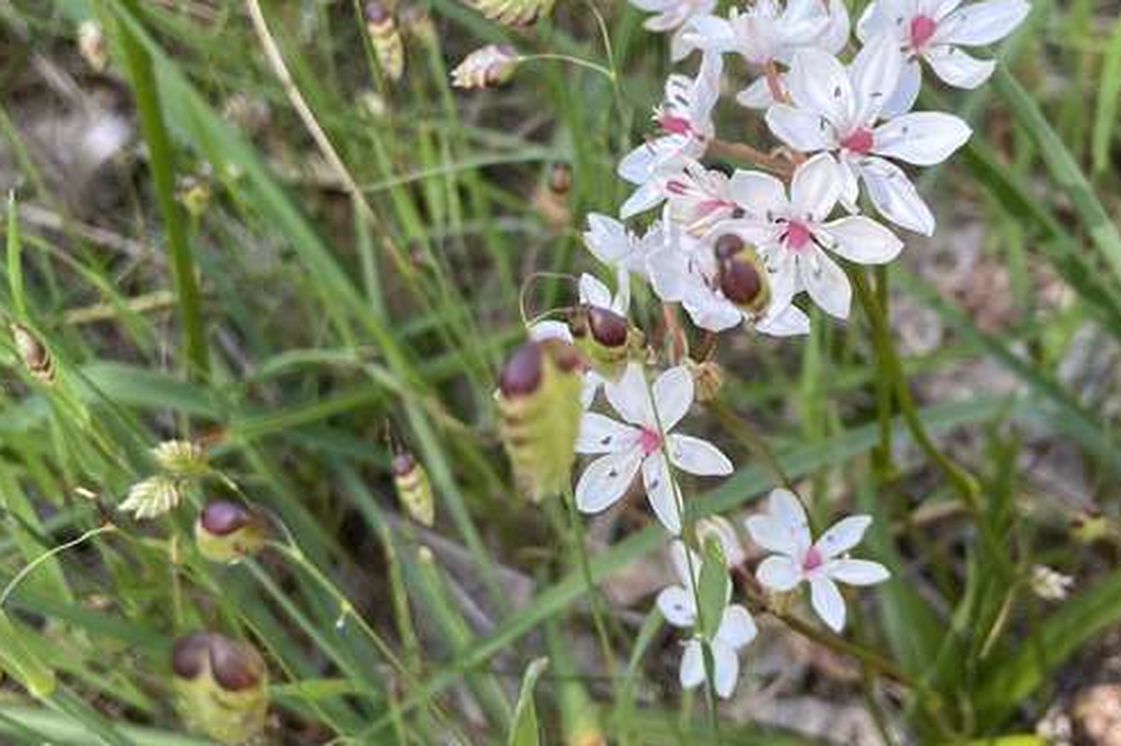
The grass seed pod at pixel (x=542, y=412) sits 19.5 cm from the camera.
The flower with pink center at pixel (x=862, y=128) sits 24.3 cm from the camera.
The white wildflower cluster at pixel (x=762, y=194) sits 23.6 cm from the camera.
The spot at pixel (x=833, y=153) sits 24.0 cm from the camera.
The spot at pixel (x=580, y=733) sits 31.1 cm from the camera.
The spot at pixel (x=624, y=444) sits 26.1 cm from the camera.
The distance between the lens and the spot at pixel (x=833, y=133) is 24.3 cm.
